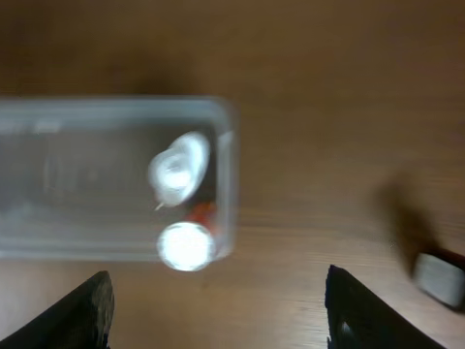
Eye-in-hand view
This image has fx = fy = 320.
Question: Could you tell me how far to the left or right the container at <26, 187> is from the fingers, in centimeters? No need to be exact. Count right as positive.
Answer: -20

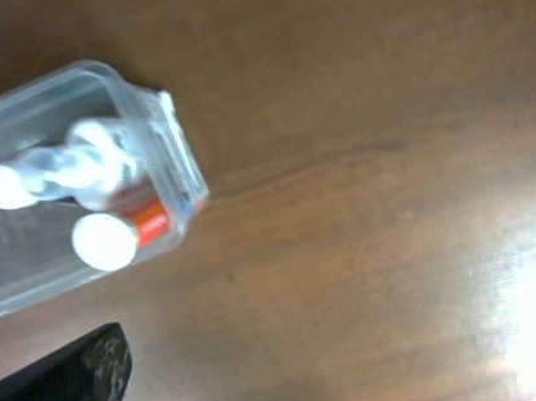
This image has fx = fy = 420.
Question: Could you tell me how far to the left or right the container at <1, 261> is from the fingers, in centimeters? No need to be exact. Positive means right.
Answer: -32

